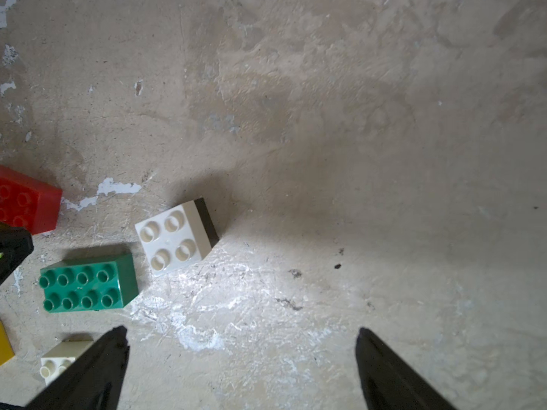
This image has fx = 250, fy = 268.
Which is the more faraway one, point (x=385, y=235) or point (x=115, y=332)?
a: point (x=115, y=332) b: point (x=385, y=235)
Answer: b
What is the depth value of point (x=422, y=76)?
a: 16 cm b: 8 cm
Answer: a
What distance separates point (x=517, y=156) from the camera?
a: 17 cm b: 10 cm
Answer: a
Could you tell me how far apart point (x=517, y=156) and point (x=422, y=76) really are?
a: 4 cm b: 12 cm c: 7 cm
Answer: c
